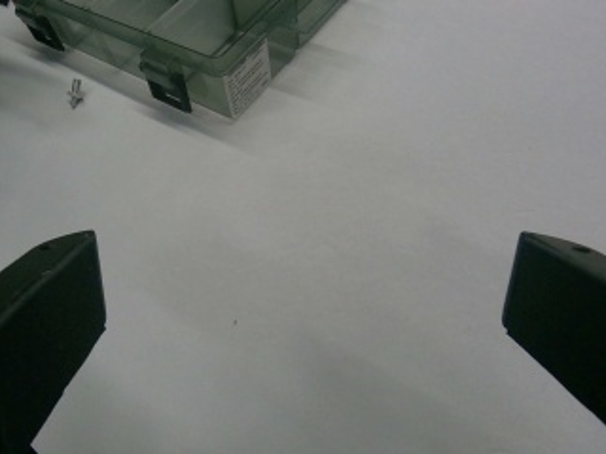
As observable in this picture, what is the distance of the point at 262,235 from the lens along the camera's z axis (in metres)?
0.19

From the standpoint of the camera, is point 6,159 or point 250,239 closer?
point 250,239

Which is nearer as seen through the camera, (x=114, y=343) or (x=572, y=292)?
(x=572, y=292)

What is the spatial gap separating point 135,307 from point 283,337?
0.07 metres

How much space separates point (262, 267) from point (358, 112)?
0.10 metres

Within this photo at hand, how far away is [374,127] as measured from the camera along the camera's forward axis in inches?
8.45

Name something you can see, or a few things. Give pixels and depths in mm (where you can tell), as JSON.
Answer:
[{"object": "box", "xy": [194, 38]}, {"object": "small silver screw", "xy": [76, 91], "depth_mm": 240}]

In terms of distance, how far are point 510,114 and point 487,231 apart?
0.230 feet

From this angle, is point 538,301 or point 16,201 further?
point 16,201

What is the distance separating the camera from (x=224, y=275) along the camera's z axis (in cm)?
17.8

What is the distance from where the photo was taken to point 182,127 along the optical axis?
22.2cm

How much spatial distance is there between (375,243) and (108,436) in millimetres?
131

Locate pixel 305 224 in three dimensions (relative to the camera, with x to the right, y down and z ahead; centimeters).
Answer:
(0.1, -0.1, 18.9)

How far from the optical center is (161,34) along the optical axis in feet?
0.68

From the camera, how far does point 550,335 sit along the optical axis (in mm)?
89

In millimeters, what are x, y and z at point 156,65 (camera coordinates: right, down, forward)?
(-74, -81, 199)

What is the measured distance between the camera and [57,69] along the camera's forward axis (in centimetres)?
25.4

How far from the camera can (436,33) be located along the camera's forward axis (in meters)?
0.25
